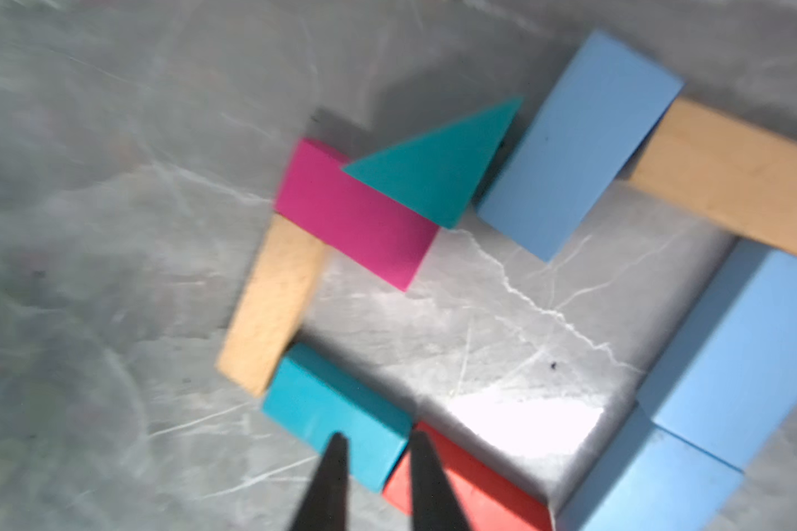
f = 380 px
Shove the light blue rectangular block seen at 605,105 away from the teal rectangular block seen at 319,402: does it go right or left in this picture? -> Right.
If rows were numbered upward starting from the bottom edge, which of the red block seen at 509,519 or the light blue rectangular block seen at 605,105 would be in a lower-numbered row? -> The red block.
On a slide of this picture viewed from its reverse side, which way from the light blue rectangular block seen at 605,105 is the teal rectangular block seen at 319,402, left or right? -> Right.
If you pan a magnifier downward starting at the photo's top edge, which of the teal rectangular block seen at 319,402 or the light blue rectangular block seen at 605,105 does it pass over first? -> The light blue rectangular block.
